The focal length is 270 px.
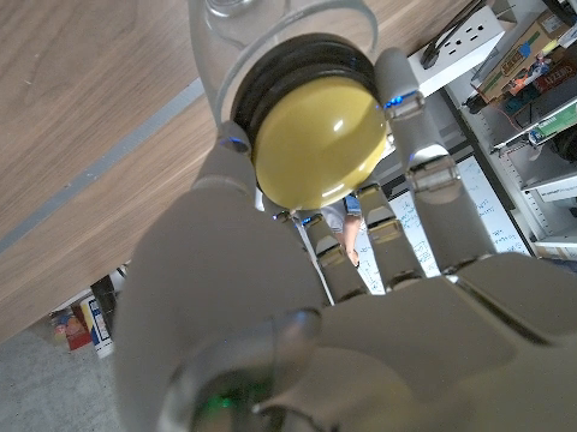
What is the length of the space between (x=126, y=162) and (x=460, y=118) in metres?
2.12

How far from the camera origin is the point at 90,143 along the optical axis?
0.25 m

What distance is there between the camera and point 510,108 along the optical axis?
1.73 metres

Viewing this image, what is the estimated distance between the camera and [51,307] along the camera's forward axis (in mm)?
614

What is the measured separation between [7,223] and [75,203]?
6.5cm

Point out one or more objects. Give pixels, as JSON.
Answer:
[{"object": "button", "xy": [319, 142]}]

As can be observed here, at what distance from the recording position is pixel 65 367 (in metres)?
0.99

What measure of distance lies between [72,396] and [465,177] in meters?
2.31

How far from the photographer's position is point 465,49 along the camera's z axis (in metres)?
0.39

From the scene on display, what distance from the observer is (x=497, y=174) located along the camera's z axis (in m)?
1.75

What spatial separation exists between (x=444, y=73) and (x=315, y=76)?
396 millimetres

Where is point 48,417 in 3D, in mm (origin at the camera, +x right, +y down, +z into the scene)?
(-825, 637, 880)

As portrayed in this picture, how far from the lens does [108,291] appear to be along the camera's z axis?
2.254 ft

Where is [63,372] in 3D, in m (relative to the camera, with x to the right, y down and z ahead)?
(-0.852, 0.546, 0.975)

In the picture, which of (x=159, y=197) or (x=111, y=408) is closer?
(x=159, y=197)

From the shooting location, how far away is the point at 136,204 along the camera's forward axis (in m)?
0.39

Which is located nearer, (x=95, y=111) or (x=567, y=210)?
(x=95, y=111)

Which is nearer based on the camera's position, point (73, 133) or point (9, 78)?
point (9, 78)
